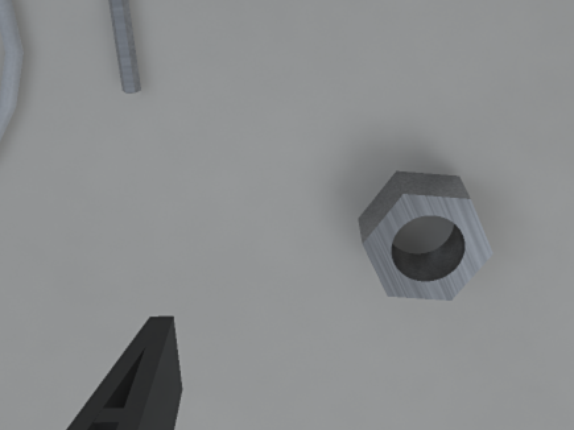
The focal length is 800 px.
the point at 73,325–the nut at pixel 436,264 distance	114 mm
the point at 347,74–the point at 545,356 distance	115 mm
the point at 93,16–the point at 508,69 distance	112 mm
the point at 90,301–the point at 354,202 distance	87 mm
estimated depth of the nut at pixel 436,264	234 mm
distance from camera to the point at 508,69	218 mm
